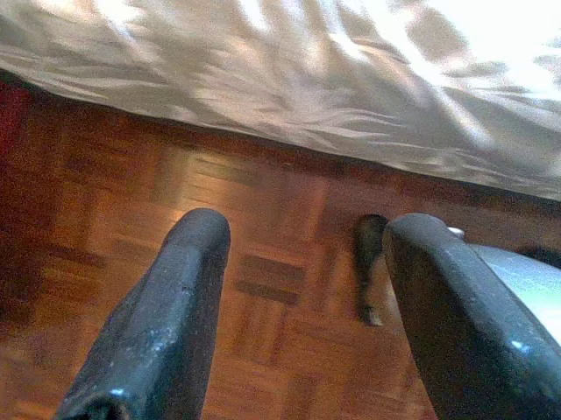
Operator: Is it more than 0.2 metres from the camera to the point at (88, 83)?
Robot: yes
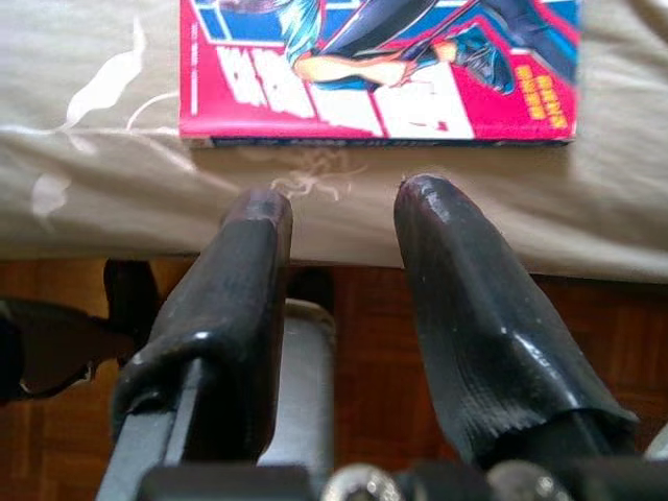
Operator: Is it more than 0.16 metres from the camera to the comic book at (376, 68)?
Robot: yes
